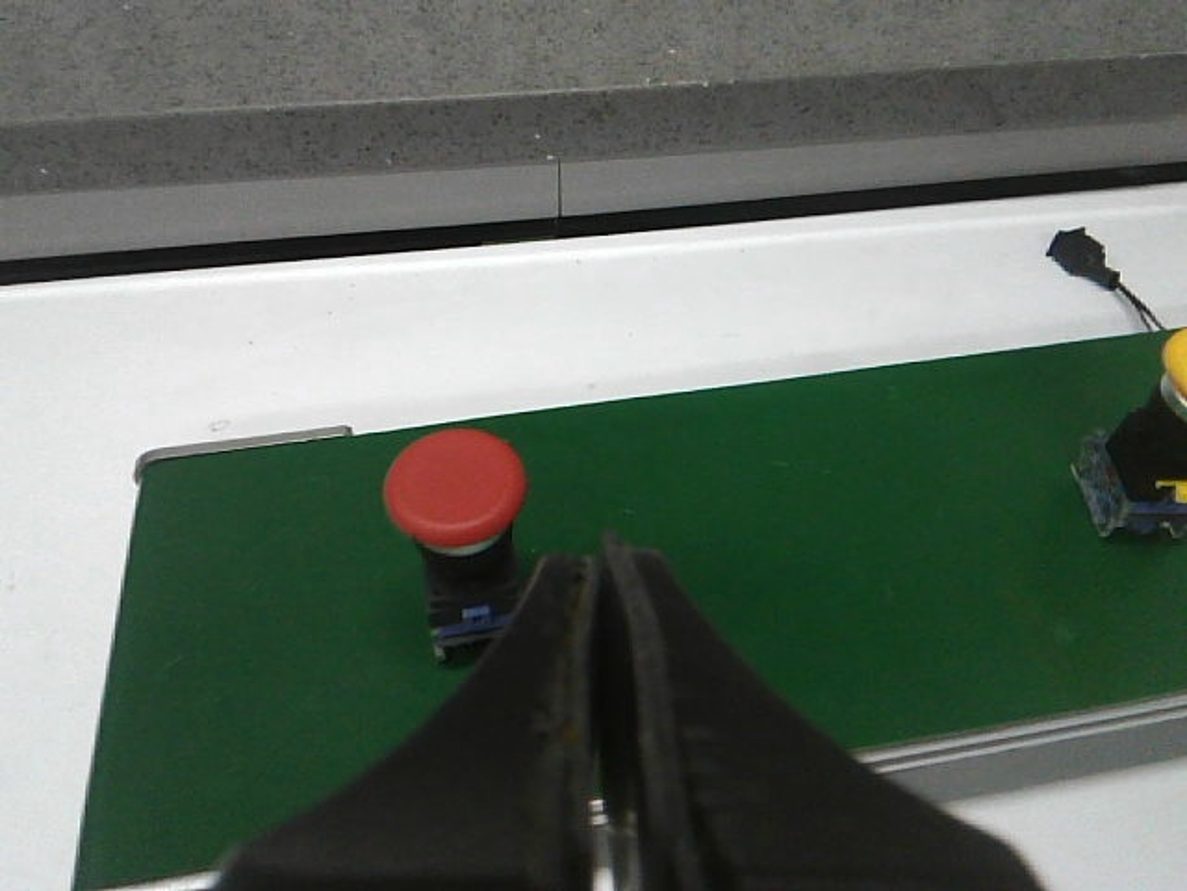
Judging by the image, how wide do you think the red button is (millimeters)? 37 millimetres wide.
